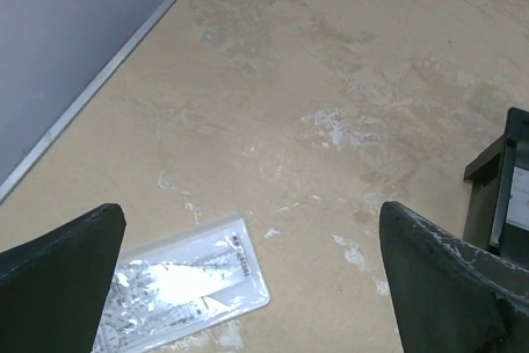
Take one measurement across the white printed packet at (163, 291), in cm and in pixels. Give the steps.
Physical span ≈ 7.8 cm
Edge pixels: (146, 247), (182, 337)
Apparent span = √((182 - 146)² + (337 - 247)²) = 97 px
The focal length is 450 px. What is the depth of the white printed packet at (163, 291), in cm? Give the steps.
Depth = focal length · physical span / apparent span = 450 · 7.8 / 97 = 36.2 cm
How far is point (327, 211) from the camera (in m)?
0.403
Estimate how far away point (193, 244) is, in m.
0.380
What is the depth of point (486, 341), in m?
0.076
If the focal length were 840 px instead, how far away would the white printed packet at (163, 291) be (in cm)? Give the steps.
Depth = focal length · physical span / apparent span = 840 · 7.8 / 97 = 67.5 cm
